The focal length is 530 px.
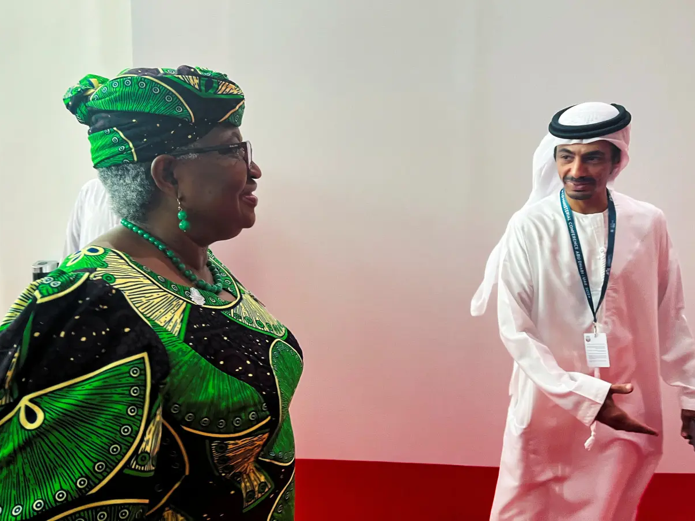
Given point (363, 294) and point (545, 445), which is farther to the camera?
point (363, 294)

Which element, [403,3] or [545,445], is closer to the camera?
[545,445]

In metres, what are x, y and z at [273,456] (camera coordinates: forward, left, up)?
(1.09, 0.15, -0.41)

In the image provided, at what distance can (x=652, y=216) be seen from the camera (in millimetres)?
1887

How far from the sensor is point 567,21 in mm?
2554

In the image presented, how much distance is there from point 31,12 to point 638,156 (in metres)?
2.92

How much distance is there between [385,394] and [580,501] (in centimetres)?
112

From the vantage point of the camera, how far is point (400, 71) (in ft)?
8.70

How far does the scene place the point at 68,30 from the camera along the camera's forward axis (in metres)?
2.56

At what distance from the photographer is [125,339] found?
2.70ft

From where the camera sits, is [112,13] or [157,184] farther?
[112,13]

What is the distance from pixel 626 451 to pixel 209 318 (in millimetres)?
1573

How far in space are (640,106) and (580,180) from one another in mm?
1109

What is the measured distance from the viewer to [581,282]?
1.80 metres

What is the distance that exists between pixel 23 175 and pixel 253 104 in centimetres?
112

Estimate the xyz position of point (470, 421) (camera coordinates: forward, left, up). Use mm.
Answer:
(2741, -638, -835)

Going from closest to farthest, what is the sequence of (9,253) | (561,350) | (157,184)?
(157,184), (561,350), (9,253)

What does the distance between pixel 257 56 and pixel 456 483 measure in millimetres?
2416

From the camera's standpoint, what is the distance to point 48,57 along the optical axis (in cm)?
247

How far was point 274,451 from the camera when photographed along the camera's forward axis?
1093mm

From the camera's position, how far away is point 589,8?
2542 mm

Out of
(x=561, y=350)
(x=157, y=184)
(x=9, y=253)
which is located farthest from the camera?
(x=9, y=253)

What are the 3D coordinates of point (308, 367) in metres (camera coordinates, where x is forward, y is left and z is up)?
(2.79, 0.20, -0.56)
